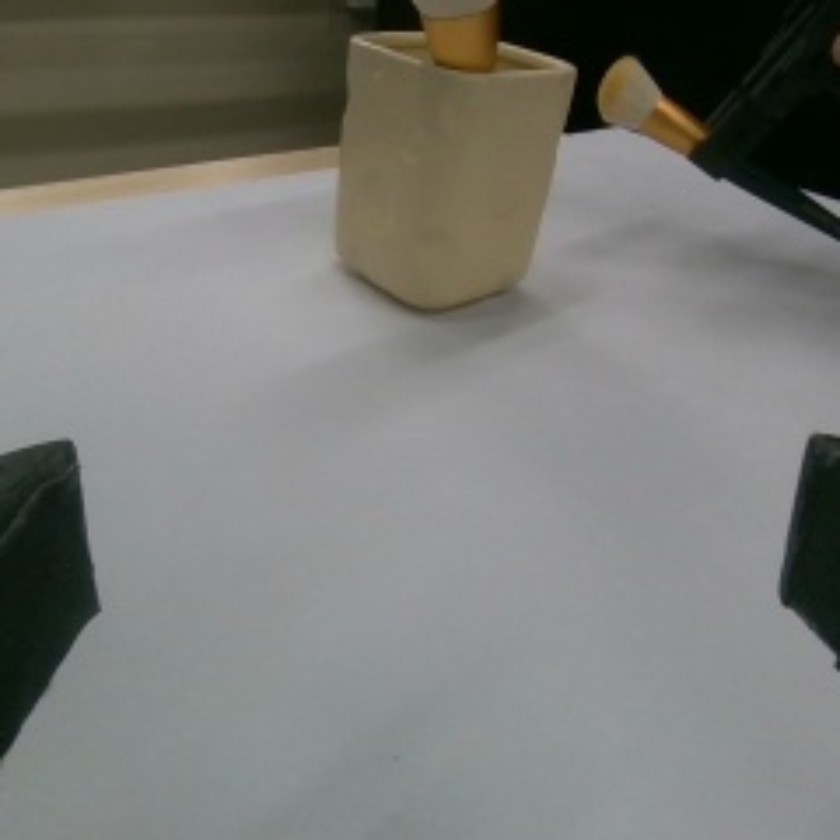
Teleop here, how wide is the cream square cup so I can set the jaws?
1. 5.0 cm 2. 9.7 cm
2
how far away is the cream square cup from the camera in this shot
1. 30.8 cm 2. 57.5 cm
1
